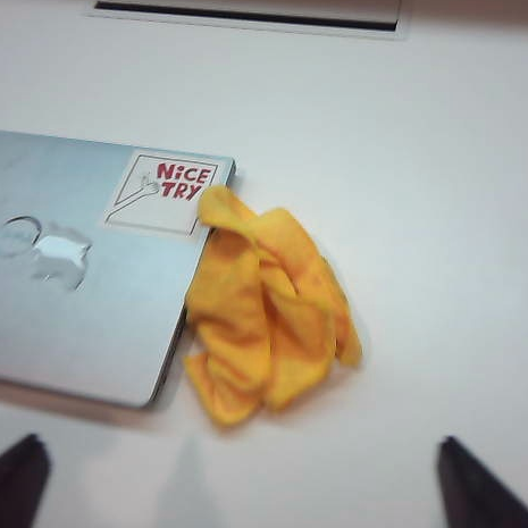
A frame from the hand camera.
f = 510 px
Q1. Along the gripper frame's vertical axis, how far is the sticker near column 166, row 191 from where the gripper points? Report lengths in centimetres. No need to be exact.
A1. down: 11 cm

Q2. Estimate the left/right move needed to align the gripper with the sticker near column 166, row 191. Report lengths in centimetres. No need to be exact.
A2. left: 11 cm

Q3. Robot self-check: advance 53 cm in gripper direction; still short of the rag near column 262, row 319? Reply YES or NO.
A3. NO

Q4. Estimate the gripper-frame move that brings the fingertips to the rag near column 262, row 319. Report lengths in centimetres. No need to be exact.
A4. left: 2 cm, down: 15 cm, forward: 22 cm

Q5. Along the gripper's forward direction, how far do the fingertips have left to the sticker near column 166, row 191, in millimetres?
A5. 348 mm

